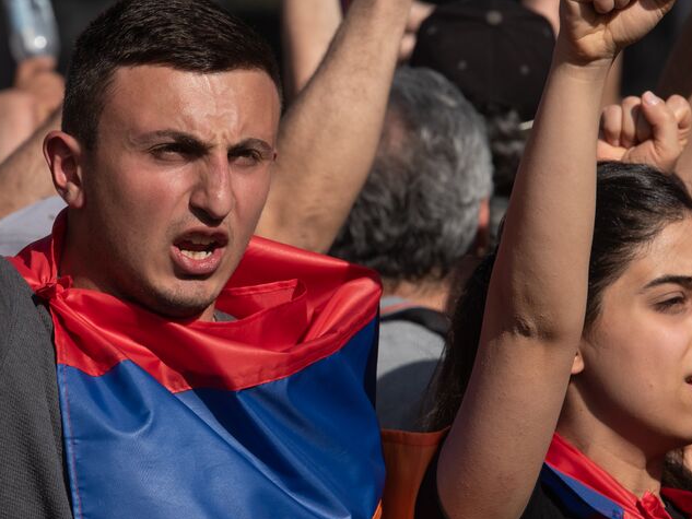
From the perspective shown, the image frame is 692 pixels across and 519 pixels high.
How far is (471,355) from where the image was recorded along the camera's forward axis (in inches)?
247

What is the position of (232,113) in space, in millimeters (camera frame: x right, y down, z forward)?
(-167, -216, 5757)

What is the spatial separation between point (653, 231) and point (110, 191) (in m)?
1.07

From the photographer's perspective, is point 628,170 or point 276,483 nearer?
point 276,483

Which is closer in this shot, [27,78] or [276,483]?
[276,483]

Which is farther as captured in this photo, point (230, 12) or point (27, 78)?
point (27, 78)

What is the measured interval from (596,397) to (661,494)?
37 centimetres

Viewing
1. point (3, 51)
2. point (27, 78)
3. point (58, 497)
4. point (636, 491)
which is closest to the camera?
point (58, 497)

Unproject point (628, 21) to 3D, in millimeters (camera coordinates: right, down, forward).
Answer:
(388, -328, 5401)

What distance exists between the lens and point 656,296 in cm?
635

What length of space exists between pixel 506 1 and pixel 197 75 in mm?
4200

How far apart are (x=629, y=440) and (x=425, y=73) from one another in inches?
86.2

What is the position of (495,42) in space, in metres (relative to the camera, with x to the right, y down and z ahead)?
(0.36, -0.52, 9.34)

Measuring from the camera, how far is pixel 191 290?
225 inches

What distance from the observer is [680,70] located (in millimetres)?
8319

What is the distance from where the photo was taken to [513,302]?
5.62 m

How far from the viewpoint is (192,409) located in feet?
18.3

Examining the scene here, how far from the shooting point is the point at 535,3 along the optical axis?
10667 millimetres

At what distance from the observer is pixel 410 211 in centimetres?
797

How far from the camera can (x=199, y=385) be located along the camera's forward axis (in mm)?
5647

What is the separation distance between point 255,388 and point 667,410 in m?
0.91

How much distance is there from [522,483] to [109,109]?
82 cm

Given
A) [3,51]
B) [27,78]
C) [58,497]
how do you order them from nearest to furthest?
[58,497], [27,78], [3,51]
